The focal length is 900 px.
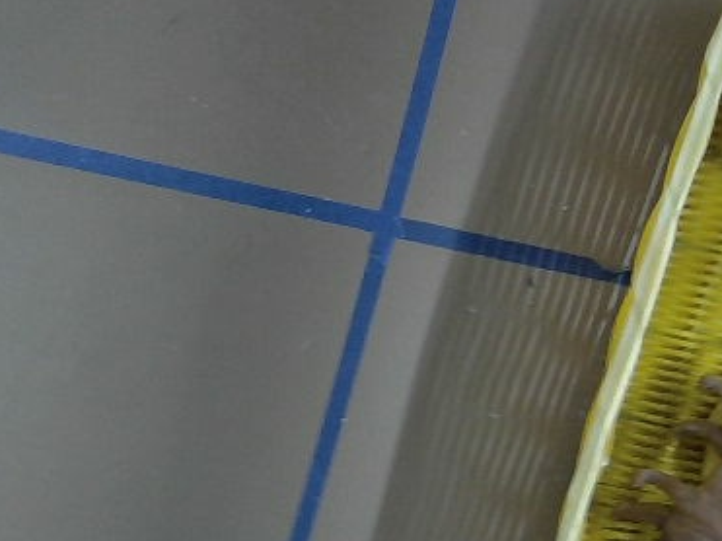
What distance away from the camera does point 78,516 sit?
0.423 metres

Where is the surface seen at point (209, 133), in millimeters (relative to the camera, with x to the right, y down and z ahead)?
(-67, -60, 393)

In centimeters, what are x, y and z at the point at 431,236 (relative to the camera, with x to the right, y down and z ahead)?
(3.2, -1.6, 42.3)

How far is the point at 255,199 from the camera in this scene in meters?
0.404

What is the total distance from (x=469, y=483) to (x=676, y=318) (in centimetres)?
12.9

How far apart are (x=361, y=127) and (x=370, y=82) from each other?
2.0 cm

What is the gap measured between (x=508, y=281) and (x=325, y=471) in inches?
5.06

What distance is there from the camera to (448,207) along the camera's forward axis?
42.2 centimetres

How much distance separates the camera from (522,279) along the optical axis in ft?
1.434

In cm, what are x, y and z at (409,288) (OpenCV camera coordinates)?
(2.3, 0.9, 42.8)

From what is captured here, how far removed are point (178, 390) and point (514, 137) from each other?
0.195 metres

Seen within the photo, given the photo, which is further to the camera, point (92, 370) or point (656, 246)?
point (92, 370)

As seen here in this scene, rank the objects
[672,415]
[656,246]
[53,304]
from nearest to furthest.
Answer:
[656,246] → [53,304] → [672,415]

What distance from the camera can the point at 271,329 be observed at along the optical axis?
16.52 inches

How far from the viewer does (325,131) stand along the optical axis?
0.403 metres

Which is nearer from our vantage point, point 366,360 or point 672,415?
point 366,360

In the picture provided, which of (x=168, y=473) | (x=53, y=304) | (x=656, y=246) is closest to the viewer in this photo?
(x=656, y=246)

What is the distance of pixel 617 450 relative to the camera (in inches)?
18.23

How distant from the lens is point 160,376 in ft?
1.361

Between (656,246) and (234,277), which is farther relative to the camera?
(234,277)

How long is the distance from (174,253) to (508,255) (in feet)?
0.515

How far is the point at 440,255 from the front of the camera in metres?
0.426

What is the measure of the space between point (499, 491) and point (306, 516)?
99 mm
